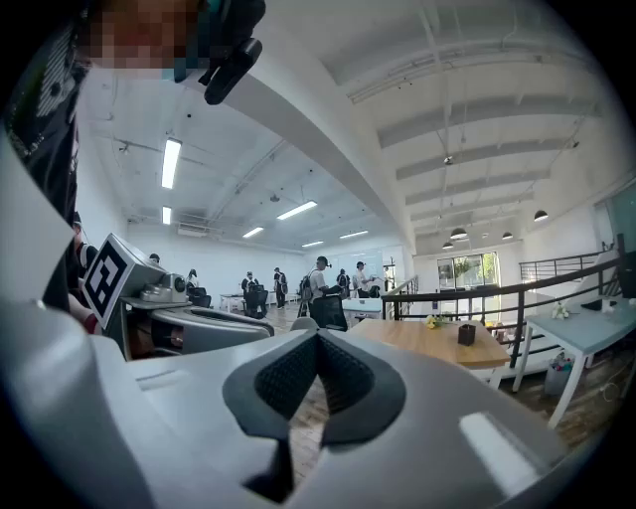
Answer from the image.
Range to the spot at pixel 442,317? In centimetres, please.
103.8 cm
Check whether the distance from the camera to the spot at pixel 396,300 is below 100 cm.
no
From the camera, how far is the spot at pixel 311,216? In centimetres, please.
529.5 cm
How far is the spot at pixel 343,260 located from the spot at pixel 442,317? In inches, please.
195.0 in
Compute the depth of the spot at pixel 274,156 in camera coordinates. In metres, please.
2.242 m
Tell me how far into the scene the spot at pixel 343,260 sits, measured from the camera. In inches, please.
235.6 in
